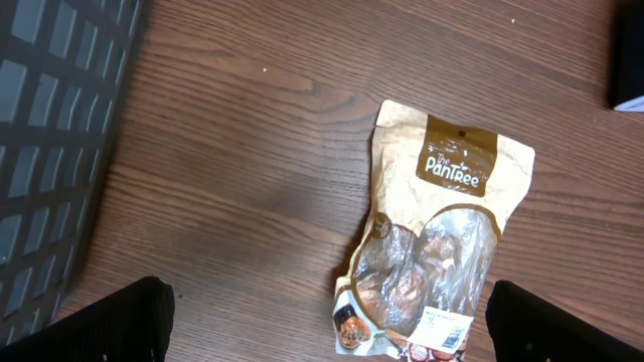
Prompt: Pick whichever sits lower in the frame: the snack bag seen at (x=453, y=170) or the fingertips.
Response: The fingertips are lower in the frame.

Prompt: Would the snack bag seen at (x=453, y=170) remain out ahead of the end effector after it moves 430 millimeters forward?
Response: no

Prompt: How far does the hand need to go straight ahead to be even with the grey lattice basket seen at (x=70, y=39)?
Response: Close to 11.8 centimeters.

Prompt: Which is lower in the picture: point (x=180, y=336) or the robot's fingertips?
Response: Point (x=180, y=336) is lower in the picture.

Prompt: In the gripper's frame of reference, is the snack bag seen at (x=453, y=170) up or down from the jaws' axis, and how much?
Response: Move the gripper 4.6 centimeters down.

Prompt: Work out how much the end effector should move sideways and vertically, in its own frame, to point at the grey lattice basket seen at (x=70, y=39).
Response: You'd move 13.4 centimeters left and 6.4 centimeters up.

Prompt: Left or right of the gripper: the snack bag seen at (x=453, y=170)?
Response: Easy: right.

